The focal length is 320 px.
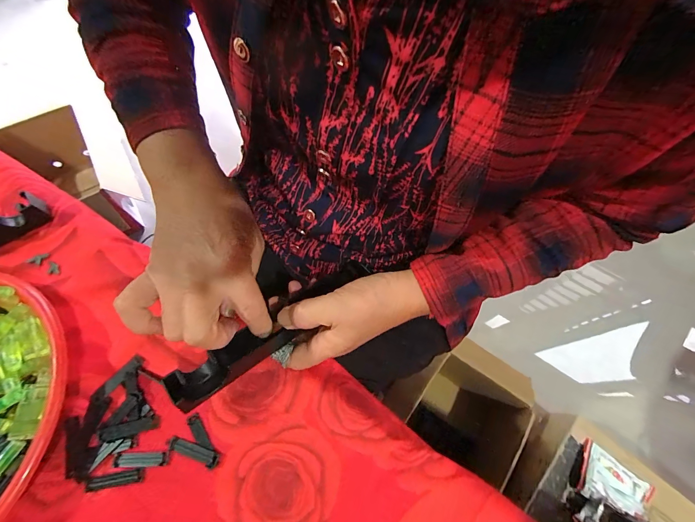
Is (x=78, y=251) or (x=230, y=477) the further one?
(x=78, y=251)

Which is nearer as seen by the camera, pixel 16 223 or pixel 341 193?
pixel 341 193

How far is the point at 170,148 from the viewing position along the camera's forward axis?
241mm

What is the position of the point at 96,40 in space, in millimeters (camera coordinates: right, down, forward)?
(-198, -175, 251)

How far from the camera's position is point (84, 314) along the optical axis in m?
0.308

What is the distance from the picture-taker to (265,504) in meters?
0.249

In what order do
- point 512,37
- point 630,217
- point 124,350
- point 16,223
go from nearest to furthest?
point 512,37 < point 630,217 < point 124,350 < point 16,223

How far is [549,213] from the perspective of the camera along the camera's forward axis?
261 mm

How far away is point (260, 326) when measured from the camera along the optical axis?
0.252 m

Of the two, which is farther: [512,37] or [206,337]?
[206,337]

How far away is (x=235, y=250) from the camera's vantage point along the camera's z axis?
0.220m

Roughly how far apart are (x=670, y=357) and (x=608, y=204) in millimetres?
1958

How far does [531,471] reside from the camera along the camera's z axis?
0.562 m

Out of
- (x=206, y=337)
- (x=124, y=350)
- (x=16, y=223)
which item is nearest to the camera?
(x=206, y=337)

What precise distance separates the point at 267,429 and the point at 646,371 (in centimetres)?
207.5

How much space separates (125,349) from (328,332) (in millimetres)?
200

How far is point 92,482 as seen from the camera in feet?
0.842

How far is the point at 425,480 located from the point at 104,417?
281 millimetres

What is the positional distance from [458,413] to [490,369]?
0.482 ft

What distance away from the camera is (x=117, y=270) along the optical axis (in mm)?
333

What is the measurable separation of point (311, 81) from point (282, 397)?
0.826ft

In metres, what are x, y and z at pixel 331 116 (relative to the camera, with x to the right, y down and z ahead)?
(-0.010, -0.092, 0.203)

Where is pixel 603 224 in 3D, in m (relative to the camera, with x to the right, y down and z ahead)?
(0.198, -0.028, 0.246)
